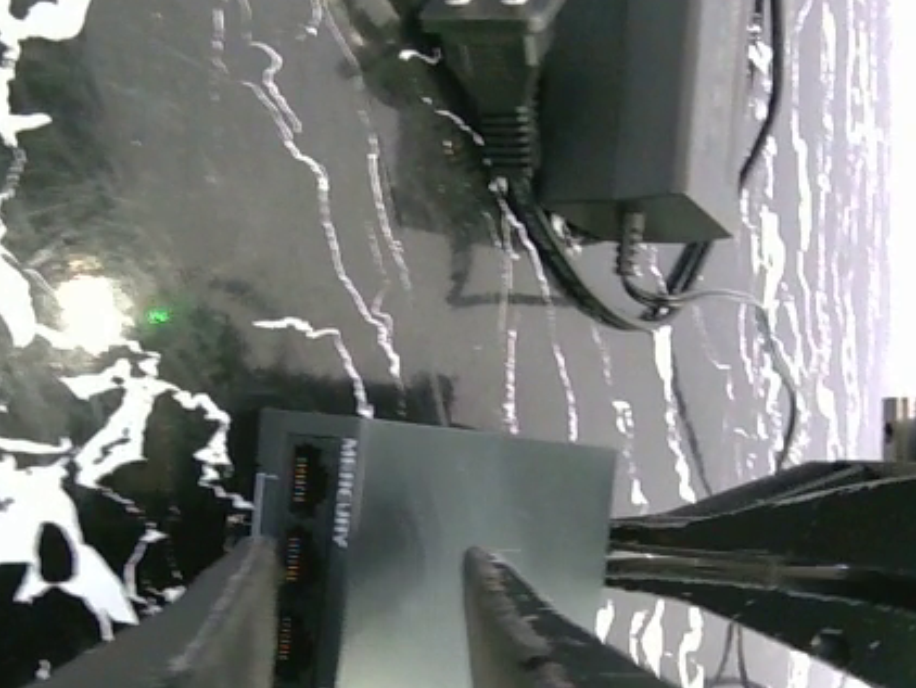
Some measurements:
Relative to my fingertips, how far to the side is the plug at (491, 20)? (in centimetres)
Right by 2.3cm.

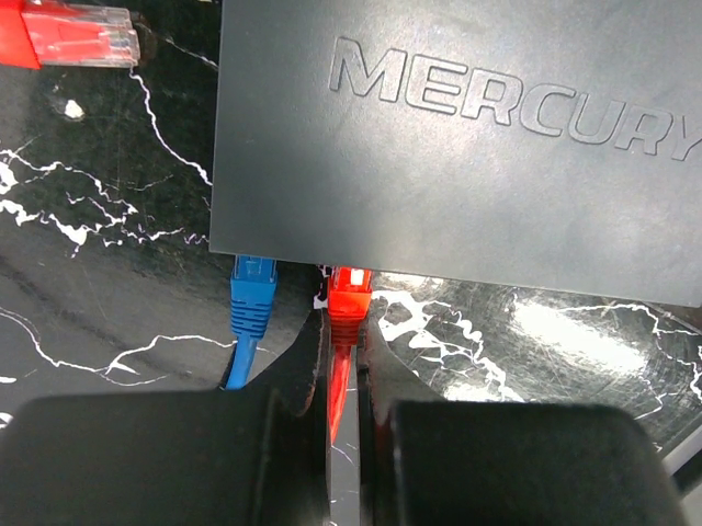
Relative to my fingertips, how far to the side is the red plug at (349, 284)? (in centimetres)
Right by 0.1cm.

